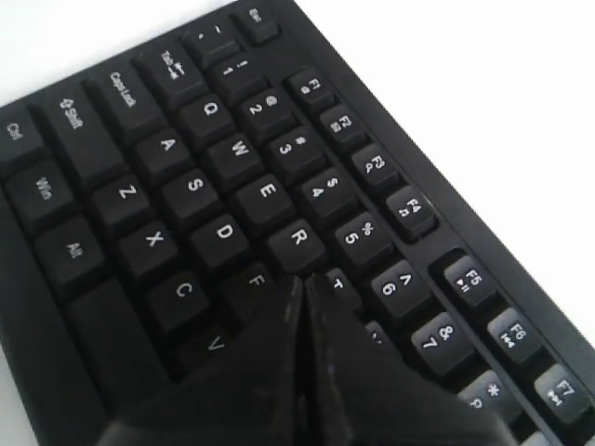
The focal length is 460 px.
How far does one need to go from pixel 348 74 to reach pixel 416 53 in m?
0.05

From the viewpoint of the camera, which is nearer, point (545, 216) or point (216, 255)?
point (216, 255)

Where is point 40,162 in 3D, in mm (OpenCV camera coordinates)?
(-83, -14, 149)

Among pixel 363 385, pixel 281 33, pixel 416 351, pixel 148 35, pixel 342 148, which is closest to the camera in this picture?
pixel 363 385

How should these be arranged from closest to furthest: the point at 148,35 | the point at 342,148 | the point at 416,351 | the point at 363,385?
the point at 363,385 < the point at 416,351 < the point at 342,148 < the point at 148,35

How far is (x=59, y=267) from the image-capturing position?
0.14 metres

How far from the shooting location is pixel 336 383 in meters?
0.07

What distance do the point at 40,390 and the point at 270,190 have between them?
0.282ft

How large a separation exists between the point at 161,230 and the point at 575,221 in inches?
6.02

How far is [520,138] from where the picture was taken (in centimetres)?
19.1

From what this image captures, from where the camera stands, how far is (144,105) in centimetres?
15.8

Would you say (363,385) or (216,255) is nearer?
(363,385)

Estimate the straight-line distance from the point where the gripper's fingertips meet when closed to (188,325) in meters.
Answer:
0.03

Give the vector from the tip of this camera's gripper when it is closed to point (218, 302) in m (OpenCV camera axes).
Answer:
(-0.025, -0.005, 0.015)

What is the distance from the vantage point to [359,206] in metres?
0.15

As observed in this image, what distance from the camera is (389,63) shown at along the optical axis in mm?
202

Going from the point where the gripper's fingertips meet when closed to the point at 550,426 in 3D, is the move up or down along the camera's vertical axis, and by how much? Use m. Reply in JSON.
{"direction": "down", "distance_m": 0.026}

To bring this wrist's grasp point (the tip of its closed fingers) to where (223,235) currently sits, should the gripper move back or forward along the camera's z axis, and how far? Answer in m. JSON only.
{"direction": "forward", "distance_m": 0.021}

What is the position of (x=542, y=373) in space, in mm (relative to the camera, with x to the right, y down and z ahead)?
(69, 47, 130)

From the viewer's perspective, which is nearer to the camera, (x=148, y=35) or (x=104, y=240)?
(x=104, y=240)

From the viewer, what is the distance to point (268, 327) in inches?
3.42

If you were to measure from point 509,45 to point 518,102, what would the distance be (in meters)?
0.03

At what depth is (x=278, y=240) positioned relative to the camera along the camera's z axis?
0.464 ft

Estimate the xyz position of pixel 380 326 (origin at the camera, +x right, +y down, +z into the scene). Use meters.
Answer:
(0.025, 0.036, 0.135)

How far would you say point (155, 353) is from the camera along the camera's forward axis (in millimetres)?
127

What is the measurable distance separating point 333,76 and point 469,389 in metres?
0.11

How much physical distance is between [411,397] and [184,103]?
13.0cm
